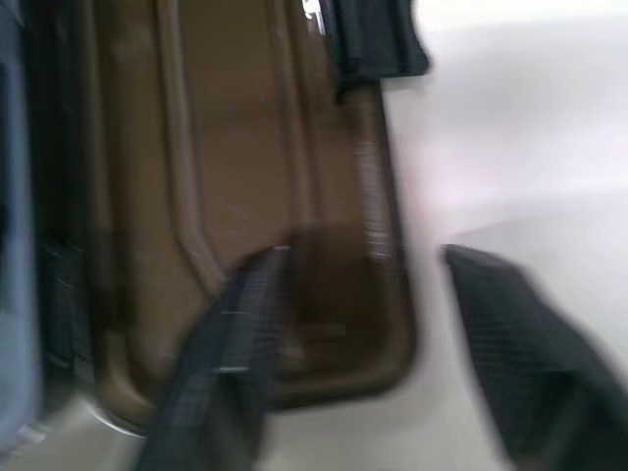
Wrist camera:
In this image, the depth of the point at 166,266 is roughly 4 in.
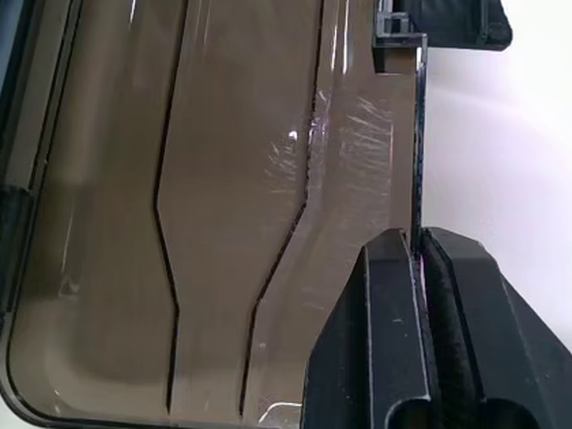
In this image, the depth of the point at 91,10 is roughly 6 in.
